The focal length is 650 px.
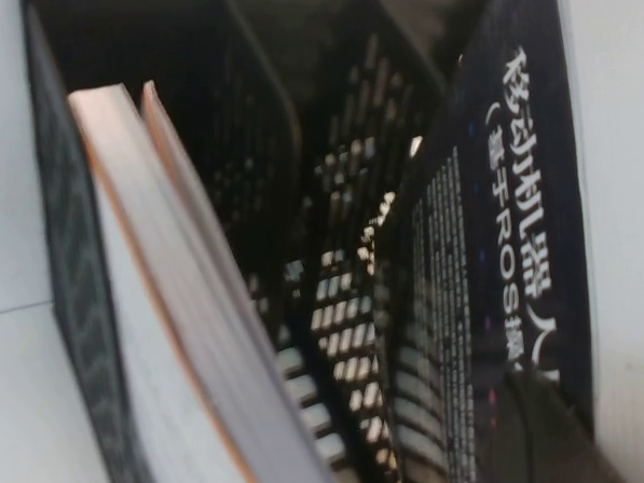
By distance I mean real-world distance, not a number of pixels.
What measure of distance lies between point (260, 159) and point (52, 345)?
28.6 centimetres

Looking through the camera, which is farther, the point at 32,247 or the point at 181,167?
the point at 32,247

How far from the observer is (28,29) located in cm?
26.3

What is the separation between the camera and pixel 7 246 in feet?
1.363

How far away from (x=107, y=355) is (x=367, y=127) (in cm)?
19.0

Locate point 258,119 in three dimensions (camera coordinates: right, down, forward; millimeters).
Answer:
(-28, -54, 287)

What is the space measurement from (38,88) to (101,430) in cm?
21.9

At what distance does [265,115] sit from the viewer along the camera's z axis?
28.0cm

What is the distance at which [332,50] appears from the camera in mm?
349

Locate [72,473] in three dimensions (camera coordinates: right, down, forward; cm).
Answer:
(-16.8, 15.7, 44.3)

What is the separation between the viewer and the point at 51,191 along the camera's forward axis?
0.328m

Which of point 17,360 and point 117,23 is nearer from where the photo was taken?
point 117,23

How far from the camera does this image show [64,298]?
0.410 m

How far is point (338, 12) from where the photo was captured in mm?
328

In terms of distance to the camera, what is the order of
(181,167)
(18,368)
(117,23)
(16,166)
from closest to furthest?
(181,167)
(117,23)
(16,166)
(18,368)

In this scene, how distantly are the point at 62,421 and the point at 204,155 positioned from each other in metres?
0.235

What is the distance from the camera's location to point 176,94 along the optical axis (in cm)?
33.2
